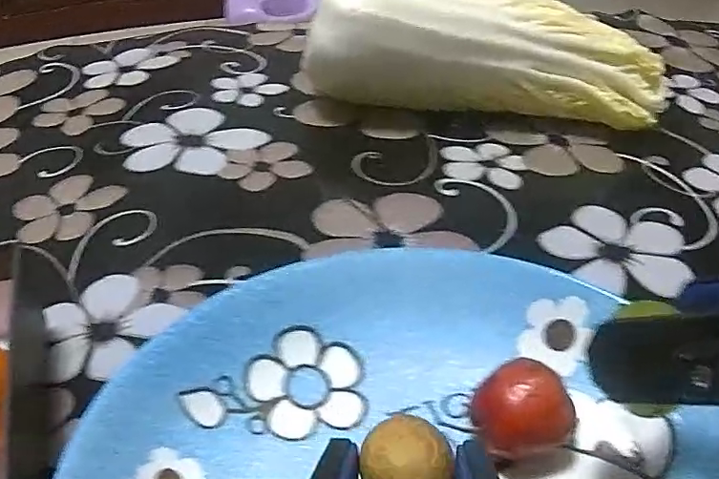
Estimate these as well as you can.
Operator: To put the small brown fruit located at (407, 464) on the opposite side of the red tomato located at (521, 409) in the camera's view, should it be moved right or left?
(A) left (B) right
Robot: B
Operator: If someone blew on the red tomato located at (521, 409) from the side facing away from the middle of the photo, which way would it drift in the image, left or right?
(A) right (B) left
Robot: B
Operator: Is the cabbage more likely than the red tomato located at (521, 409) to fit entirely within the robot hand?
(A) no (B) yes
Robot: A
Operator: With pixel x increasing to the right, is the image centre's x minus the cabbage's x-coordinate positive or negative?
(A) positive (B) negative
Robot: B
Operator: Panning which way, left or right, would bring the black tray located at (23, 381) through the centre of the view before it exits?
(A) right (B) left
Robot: B
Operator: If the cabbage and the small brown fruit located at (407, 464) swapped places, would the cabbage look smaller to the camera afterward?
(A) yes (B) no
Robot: B
